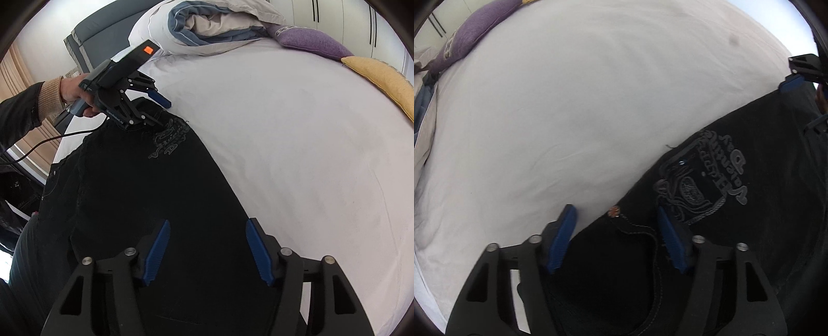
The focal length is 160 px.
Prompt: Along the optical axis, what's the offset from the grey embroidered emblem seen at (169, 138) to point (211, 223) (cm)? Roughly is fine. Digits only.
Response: -8

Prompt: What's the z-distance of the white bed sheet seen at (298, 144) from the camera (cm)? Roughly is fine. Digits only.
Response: 19

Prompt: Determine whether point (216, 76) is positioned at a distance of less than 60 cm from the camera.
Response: yes

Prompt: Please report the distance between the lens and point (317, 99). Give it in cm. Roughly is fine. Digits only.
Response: 22

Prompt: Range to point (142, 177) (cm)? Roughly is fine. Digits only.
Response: 21

